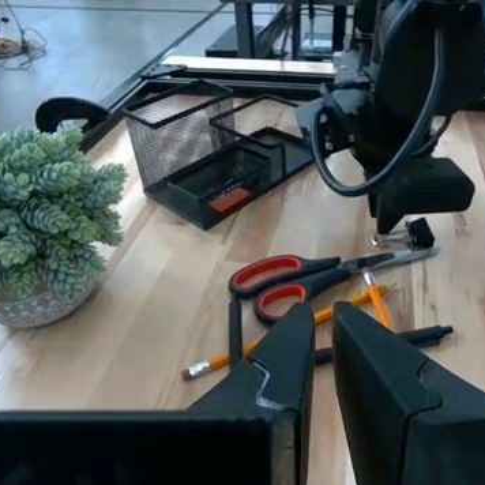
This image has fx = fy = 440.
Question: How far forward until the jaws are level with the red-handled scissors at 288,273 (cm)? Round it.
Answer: about 26 cm

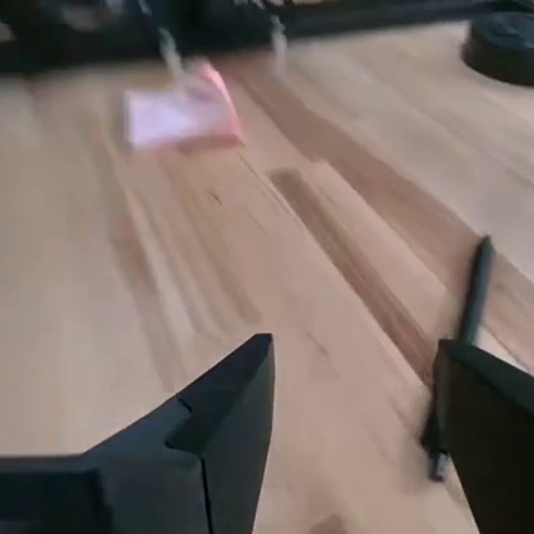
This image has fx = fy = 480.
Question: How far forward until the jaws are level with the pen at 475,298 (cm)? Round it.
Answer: about 12 cm

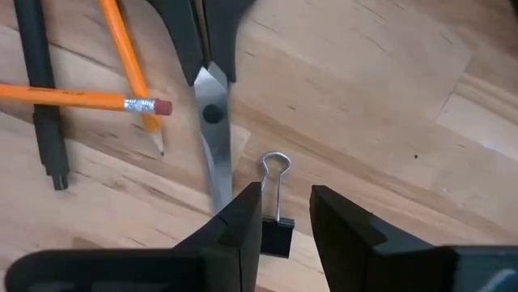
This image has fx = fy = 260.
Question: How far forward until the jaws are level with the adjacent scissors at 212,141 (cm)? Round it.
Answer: about 3 cm

